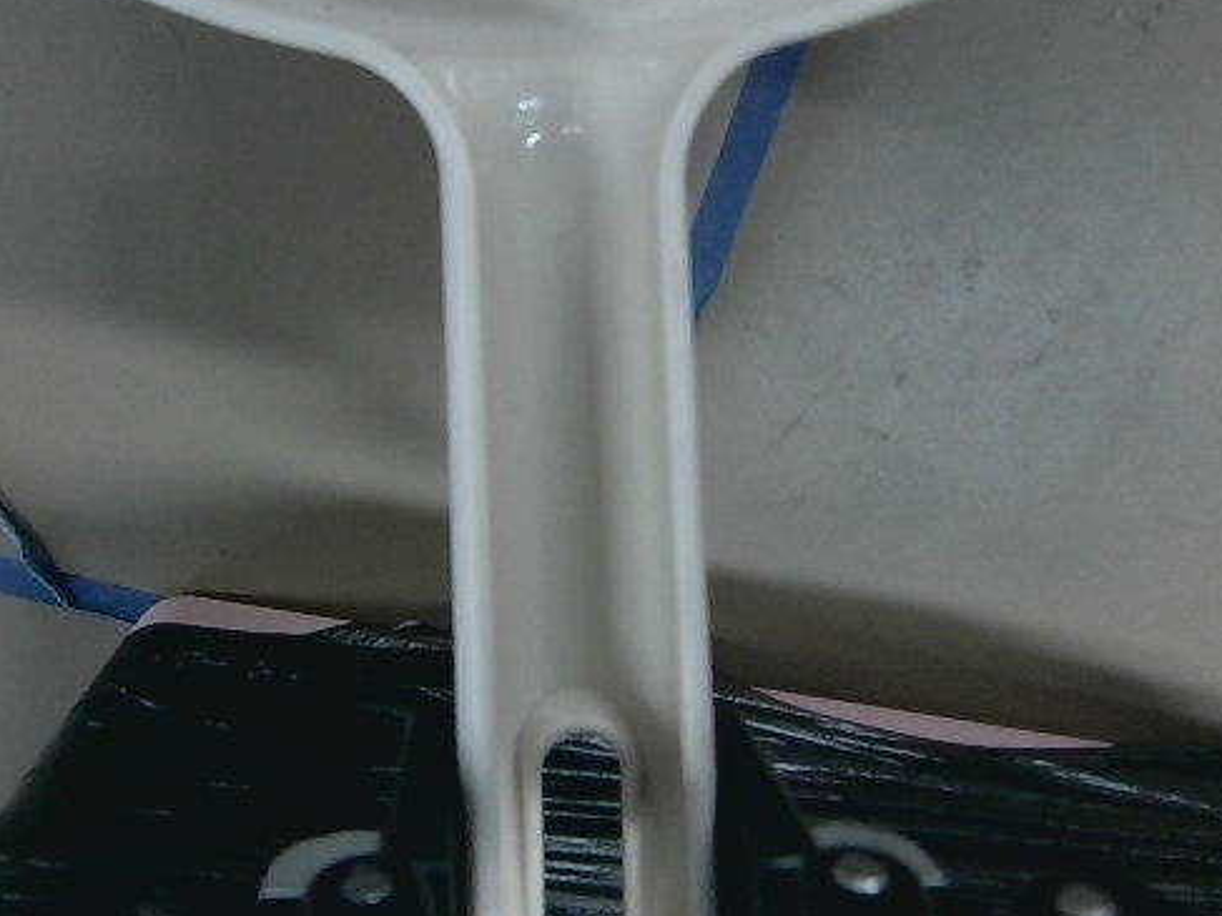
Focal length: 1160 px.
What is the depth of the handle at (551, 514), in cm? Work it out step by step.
Physical span ≈ 3.0 cm
Edges: (452, 519), (695, 508)
Span in the image = √((695 − 452)² + (519 − 508)²) = 243 px
Distance from the camera = focal length × physical span ÷ span in the image = 1160 × 3.0 ÷ 243 = 14.3 cm
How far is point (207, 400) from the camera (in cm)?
26.5
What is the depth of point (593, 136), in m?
0.14
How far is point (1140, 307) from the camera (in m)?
0.26
